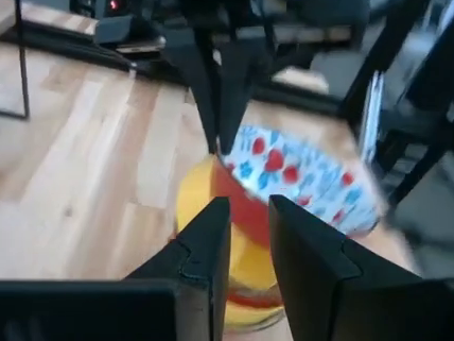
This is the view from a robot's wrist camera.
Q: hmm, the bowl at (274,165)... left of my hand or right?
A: Right.
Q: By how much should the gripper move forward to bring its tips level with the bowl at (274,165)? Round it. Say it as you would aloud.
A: Six inches.
